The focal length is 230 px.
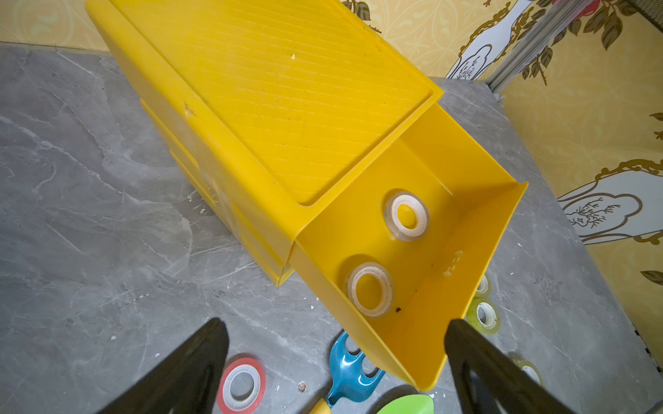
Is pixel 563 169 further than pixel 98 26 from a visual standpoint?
Yes

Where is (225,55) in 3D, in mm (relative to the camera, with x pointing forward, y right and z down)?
(164, -77, -97)

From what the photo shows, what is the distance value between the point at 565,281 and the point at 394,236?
474mm

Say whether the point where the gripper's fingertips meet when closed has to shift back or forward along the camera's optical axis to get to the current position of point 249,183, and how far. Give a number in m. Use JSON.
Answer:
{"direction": "forward", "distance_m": 0.035}

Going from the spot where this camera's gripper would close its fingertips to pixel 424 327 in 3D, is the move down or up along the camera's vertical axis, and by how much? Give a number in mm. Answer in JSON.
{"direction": "down", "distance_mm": 30}

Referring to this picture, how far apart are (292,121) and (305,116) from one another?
1.1 centimetres

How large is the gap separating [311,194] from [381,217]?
0.11 meters

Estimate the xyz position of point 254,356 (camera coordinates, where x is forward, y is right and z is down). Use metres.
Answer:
(0.281, -0.096, 0.178)

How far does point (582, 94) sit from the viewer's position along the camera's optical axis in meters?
0.54

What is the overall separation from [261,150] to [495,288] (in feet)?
1.50

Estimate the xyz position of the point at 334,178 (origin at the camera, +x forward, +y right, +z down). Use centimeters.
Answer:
(14.8, 0.1, -1.3)

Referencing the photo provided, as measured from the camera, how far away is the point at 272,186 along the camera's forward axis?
5.19 inches

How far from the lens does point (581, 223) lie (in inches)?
22.47

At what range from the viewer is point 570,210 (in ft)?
1.94

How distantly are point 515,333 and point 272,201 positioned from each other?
46.7 centimetres

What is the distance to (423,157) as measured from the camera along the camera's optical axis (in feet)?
0.85

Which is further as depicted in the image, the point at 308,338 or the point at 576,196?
the point at 576,196

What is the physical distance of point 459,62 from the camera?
2.087ft

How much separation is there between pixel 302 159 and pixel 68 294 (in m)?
0.33

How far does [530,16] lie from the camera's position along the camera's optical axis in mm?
562

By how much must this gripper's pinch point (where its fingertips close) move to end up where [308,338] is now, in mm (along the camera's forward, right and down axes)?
(208, -32, 120)

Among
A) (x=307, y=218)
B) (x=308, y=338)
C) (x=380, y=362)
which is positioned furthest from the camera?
(x=308, y=338)

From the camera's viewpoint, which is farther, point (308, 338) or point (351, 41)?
point (308, 338)

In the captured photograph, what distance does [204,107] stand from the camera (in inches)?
5.46

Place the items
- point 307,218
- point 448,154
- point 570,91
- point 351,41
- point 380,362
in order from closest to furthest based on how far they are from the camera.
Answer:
point 307,218 → point 380,362 → point 351,41 → point 448,154 → point 570,91

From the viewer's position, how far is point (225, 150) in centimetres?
13.3

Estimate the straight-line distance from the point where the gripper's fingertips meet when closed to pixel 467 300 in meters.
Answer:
0.10
